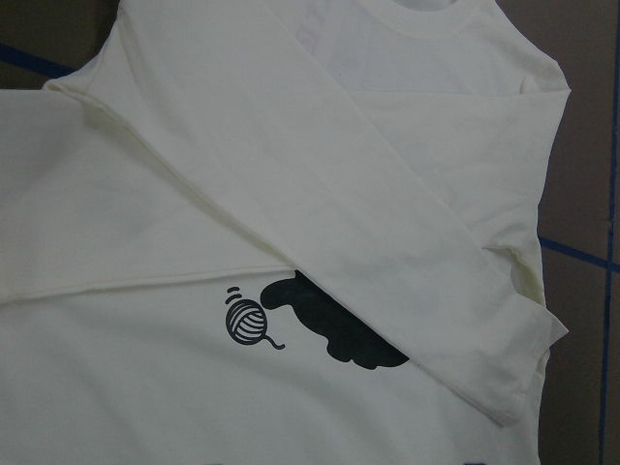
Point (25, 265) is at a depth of 25 cm.
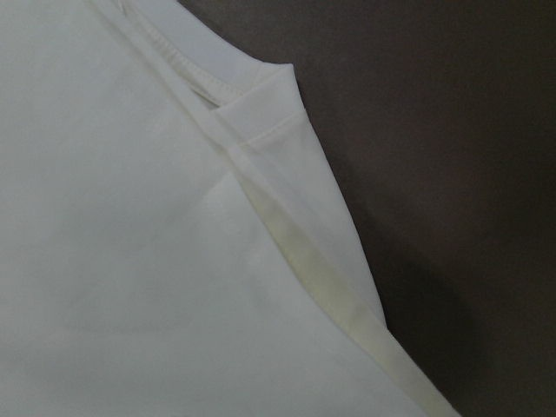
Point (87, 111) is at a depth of 20 cm.
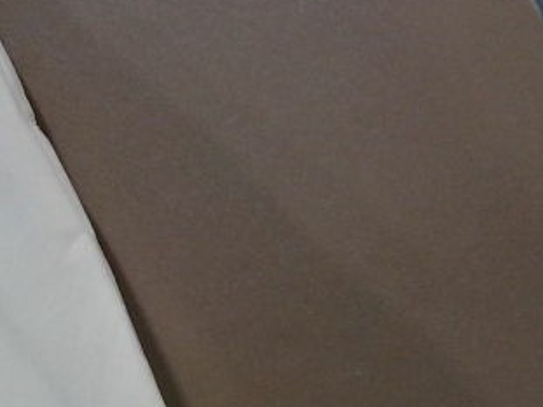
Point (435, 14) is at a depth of 22 cm.
